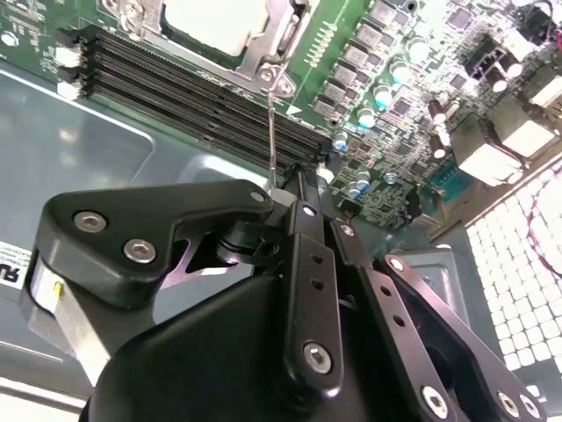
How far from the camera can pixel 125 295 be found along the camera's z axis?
0.229ft

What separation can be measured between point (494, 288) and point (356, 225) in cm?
10.0

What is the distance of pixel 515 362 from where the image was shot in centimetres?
13.6

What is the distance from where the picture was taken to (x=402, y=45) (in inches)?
6.40

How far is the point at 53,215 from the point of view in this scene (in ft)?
0.23

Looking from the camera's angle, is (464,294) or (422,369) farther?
(464,294)

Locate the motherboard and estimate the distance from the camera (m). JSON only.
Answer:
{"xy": [412, 98], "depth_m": 0.180}

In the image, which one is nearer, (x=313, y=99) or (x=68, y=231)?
(x=68, y=231)

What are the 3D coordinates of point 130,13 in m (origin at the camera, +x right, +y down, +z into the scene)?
(-0.072, -0.093, 0.165)

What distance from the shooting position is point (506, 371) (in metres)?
0.09

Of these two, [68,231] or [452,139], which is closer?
[68,231]

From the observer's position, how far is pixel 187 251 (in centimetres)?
10.0

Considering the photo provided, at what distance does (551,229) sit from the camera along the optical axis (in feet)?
0.47

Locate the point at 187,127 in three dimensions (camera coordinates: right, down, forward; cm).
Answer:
(-5.6, -5.0, 21.2)

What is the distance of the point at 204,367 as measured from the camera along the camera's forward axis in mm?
61

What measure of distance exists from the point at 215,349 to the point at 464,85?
6.78 inches

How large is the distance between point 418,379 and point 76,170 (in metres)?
0.18

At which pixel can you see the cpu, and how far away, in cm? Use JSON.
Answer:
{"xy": [216, 23], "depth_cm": 16.0}

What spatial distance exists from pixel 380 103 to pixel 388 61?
0.066 feet
